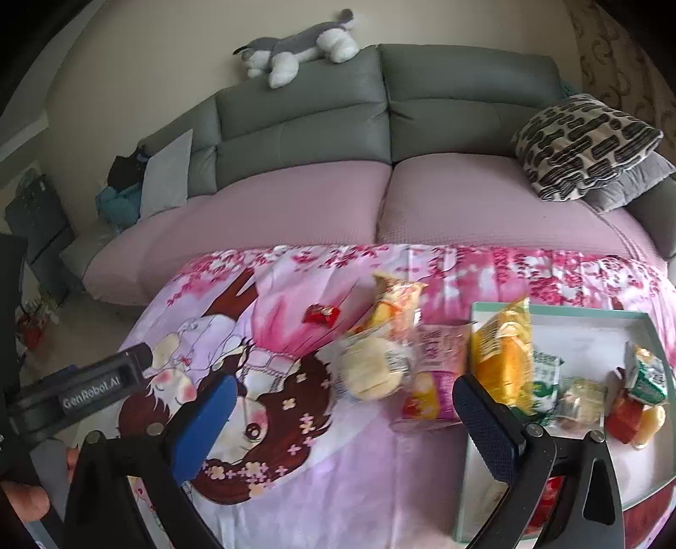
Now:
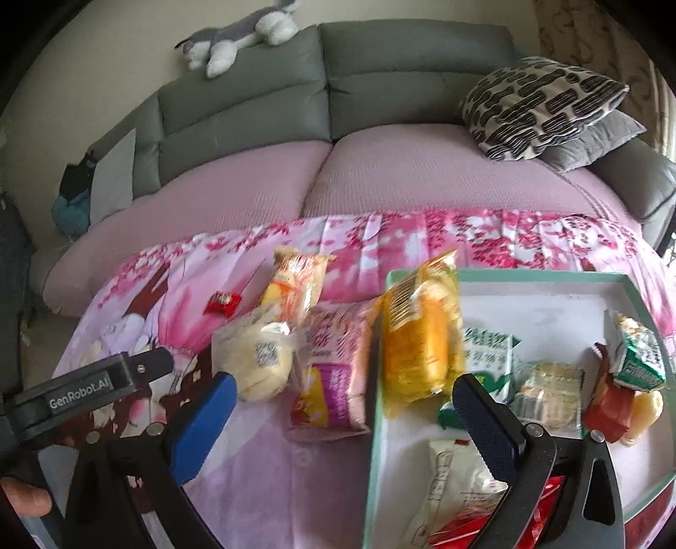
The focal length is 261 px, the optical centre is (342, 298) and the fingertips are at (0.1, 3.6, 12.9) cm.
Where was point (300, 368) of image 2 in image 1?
[414, 373]
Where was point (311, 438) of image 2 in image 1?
[416, 429]
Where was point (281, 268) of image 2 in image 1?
[388, 291]
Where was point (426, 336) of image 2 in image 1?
[505, 364]
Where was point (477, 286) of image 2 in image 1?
[534, 317]
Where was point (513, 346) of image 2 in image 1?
[559, 365]
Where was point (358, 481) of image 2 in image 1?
[450, 462]
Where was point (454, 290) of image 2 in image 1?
[527, 327]
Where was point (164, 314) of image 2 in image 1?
[258, 318]
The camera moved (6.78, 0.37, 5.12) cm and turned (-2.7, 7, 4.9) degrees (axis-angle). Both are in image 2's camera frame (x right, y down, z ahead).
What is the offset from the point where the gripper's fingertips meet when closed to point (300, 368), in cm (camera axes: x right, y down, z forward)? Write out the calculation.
Match in image 1: (414, 373)
Lens distortion: too large to triangulate
Depth by eye: about 16.3 cm
Right of the camera = (x - centre x) * depth / focal length = (300 - 342) * 16.3 / 261 = -2.6 cm
Down from the camera = (y - centre y) * depth / focal length = (368 - 298) * 16.3 / 261 = 4.4 cm
Offset = (right, down, depth) - fingertips = (-2.6, 4.4, 16.3) - (0.1, 3.6, 12.9) = (-2.7, 0.8, 3.4) cm
Between the fingers? no
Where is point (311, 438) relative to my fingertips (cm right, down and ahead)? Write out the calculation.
Match in image 1: (416, 429)
Lens distortion: too large to triangulate
Depth by eye: about 15.3 cm
Right of the camera: about -2.1 cm
Down from the camera: about 9.3 cm
Offset = (right, down, depth) - fingertips = (-2.1, 9.3, 15.3) - (0.1, 3.6, 12.9) = (-2.2, 5.7, 2.4) cm
Between the fingers? no
